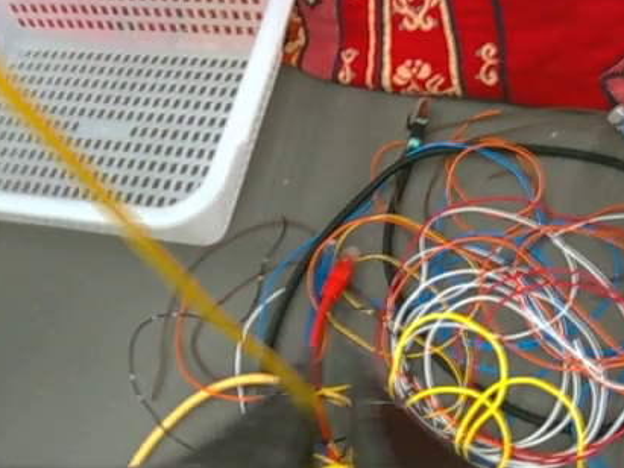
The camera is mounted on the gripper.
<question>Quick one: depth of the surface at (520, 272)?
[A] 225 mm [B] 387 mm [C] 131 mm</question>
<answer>[B]</answer>
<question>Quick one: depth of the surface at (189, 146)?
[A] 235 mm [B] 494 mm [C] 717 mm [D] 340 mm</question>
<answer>[B]</answer>
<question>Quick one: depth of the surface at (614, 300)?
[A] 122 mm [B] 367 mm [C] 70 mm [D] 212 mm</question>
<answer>[B]</answer>
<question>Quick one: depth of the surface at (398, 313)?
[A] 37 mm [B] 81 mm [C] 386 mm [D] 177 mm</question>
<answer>[C]</answer>
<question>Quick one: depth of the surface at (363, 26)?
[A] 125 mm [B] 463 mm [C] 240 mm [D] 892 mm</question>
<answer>[B]</answer>
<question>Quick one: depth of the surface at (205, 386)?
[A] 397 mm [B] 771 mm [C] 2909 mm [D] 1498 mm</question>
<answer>[A]</answer>
